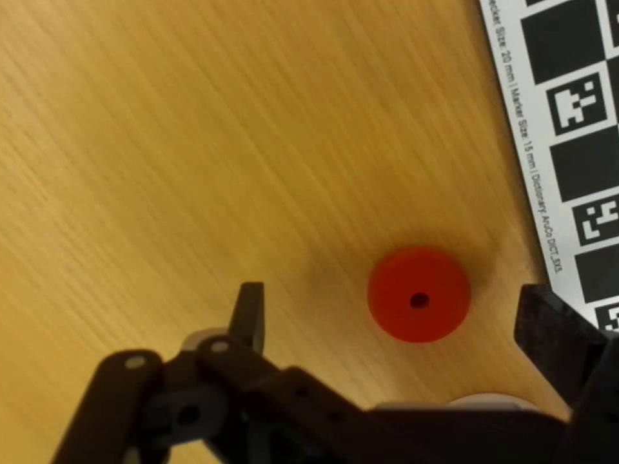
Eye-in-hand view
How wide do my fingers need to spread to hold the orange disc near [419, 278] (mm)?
Around 37 millimetres.
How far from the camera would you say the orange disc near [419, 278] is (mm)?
Around 169 millimetres.
